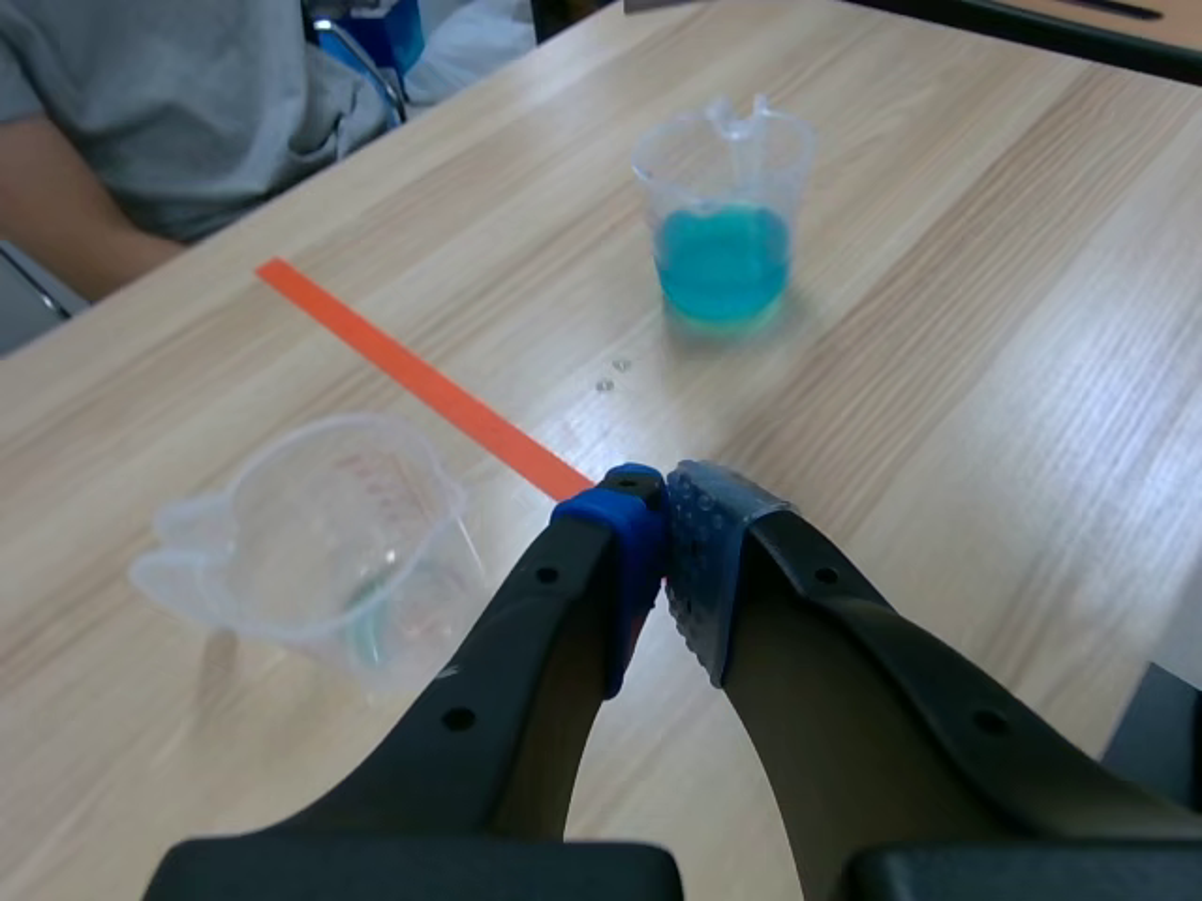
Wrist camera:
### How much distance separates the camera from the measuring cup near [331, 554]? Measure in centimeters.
33.4 cm

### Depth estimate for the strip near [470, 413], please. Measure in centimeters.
40.4 cm

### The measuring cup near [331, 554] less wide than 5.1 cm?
no

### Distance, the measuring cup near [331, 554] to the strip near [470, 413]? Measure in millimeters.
111 mm

